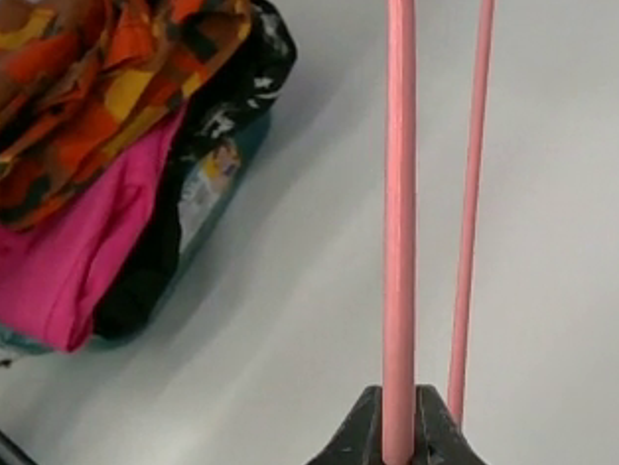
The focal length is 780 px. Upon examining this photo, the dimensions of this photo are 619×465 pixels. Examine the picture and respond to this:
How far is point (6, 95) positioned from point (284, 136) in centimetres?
27.7

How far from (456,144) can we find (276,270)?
0.194 metres

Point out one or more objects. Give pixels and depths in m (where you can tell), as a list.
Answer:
- bare pink hanger [399,150]
- pink trousers [16,239]: 0.637 m
- black garment [213,111]: 0.671 m
- orange trousers [85,32]: 0.616 m

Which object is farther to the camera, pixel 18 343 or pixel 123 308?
pixel 18 343

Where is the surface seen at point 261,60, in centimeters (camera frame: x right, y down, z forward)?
(-3.8, -14.2, 66.6)

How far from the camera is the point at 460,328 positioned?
566 millimetres

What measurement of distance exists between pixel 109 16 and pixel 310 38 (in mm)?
291

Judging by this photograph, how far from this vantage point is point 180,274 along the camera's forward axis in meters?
0.731

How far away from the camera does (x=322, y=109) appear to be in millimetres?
786

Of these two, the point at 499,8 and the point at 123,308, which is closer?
the point at 123,308

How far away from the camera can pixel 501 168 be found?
0.647m

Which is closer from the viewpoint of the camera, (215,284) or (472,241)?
(472,241)

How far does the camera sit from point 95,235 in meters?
0.598

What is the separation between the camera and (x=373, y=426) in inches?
4.56

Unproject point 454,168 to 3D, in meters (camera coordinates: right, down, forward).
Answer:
(0.127, -0.056, 0.669)

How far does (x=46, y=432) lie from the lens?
709 mm

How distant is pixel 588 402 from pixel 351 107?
387 millimetres

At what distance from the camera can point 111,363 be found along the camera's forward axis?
2.364 ft
